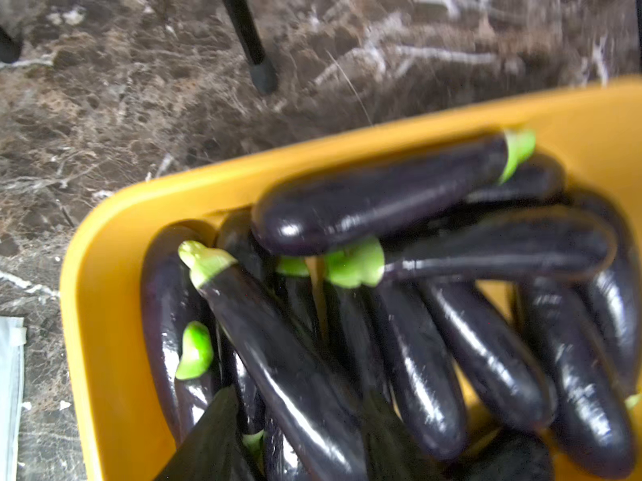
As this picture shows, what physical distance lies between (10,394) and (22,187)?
14.4 cm

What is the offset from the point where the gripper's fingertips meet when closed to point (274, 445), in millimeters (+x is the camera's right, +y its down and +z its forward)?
(-17, 53, 52)

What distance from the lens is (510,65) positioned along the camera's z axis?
0.237 meters

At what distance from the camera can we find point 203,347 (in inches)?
5.21

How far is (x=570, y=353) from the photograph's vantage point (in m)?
0.188

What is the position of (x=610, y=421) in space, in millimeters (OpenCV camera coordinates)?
(177, 105, 184)

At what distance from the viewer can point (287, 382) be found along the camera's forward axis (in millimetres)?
120

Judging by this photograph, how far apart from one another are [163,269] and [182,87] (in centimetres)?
14.2

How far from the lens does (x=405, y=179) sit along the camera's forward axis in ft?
0.466

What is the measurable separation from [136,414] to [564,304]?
0.890ft

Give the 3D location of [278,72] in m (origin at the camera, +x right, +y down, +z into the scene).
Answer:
(-0.035, -0.123, 0.212)

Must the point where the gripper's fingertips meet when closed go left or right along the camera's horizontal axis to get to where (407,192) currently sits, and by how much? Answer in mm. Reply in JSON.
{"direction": "right", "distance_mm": 52}

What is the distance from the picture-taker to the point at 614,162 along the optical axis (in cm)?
18.3

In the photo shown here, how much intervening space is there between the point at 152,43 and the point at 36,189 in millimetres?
137

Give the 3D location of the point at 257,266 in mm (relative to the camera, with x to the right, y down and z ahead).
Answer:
(-36, 14, 148)

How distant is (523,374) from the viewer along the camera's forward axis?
6.99 inches

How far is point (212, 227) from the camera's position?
167mm

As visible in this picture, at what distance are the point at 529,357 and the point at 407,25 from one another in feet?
0.793

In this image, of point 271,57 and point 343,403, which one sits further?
point 271,57

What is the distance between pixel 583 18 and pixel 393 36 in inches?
6.22

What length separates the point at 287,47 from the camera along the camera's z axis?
214mm

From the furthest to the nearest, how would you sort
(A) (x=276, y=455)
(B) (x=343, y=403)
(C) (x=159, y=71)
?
(C) (x=159, y=71) → (A) (x=276, y=455) → (B) (x=343, y=403)

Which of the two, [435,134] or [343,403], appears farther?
[435,134]

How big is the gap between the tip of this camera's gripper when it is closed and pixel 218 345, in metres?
0.068

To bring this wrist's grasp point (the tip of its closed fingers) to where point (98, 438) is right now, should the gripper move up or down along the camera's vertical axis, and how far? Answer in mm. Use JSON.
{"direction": "down", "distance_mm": 36}

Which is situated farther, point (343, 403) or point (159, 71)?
point (159, 71)

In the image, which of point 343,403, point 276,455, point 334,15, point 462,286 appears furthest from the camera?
point 334,15
